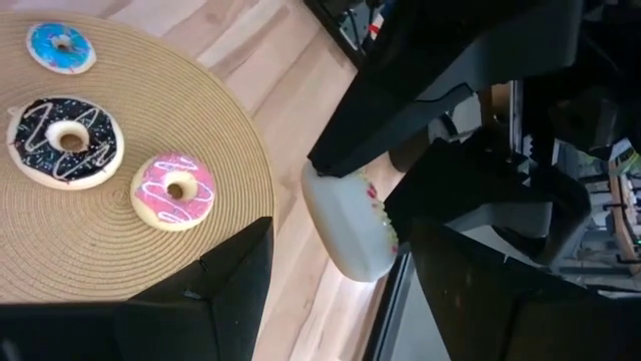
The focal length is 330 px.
Q1. Determine the physical width of the cream donut at 172,195. Answer in inches. A rough figure will do.
A1. My estimate is 3 inches.

Q2. What's the depth of the cream donut at 172,195 in this frame? Answer in inches. A rough figure will do.
A2. 13 inches from the camera.

